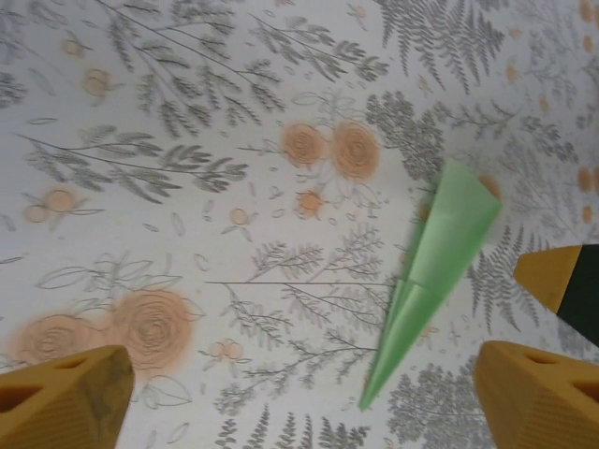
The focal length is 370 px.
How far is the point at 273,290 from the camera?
225 mm

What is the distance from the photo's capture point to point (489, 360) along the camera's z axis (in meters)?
0.087

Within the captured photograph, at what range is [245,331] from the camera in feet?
0.706

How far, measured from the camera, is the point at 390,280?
269mm

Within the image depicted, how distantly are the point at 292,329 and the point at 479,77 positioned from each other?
0.279 meters

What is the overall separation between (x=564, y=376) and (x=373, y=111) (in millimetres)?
228

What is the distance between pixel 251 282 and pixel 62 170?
114 millimetres

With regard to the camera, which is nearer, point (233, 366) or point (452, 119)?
point (233, 366)

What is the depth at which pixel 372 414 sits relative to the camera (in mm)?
256

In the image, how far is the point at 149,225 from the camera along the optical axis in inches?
7.62

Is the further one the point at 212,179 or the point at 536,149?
the point at 536,149

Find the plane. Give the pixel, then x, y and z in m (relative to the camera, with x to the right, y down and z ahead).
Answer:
(430, 282), at (0.104, 0.044, 0.285)

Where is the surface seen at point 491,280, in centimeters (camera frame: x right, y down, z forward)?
(17.3, 4.9, 32.3)

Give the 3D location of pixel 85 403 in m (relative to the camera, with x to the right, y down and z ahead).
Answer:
(-0.044, 0.037, 0.076)

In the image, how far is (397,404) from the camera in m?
0.266

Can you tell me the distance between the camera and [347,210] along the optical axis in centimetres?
25.4

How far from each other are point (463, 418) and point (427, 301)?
0.107 metres

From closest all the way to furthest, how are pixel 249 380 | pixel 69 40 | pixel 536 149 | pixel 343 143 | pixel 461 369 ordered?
1. pixel 69 40
2. pixel 249 380
3. pixel 343 143
4. pixel 461 369
5. pixel 536 149
